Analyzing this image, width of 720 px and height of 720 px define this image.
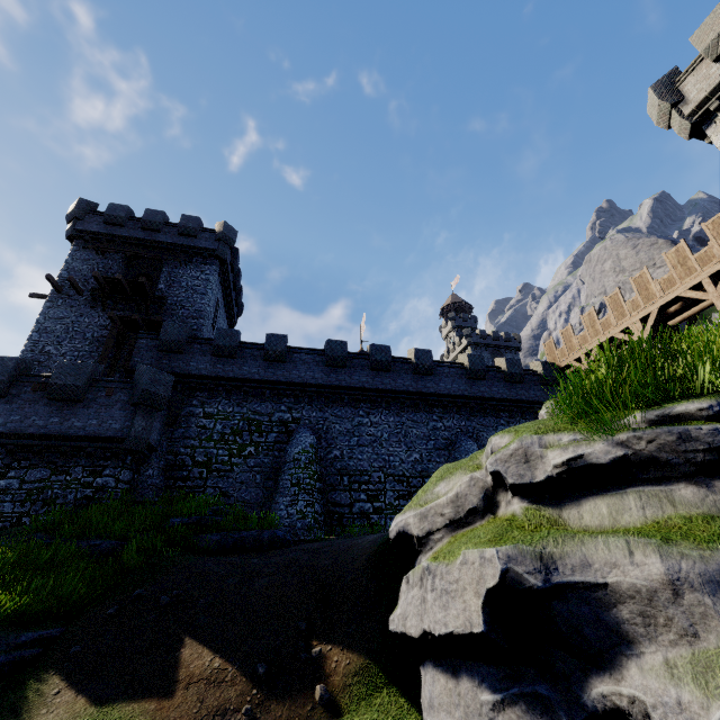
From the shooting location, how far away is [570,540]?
13.1ft

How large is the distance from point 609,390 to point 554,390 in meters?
24.1

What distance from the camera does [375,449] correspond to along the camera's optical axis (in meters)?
22.0

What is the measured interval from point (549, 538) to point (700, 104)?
21058mm

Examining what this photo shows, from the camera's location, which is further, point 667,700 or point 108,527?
point 108,527

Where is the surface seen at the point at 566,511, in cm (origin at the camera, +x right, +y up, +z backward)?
(268, -197, -468)

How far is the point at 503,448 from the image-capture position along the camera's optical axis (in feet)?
17.9

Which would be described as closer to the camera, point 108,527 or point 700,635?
point 700,635

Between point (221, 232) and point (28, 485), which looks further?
point (221, 232)

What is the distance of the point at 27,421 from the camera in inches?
617

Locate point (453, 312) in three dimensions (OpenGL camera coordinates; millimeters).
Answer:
(20304, 10334, -77812)

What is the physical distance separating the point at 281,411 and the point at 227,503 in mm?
5724

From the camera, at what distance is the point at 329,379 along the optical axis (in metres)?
22.9

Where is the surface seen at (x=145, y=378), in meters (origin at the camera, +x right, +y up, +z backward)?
(-10.12, -0.88, -17.00)

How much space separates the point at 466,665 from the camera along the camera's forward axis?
459 centimetres

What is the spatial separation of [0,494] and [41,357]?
33.4 feet

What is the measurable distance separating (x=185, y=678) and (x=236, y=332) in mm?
17681

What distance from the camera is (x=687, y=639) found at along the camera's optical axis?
10.2ft

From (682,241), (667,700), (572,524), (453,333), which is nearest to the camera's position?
(667,700)

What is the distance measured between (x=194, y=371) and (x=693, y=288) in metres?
27.3

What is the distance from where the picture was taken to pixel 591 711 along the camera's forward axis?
3.42 metres

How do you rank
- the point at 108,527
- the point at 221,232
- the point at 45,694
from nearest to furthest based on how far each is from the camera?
1. the point at 45,694
2. the point at 108,527
3. the point at 221,232

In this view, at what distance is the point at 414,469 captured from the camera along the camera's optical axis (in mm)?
21938
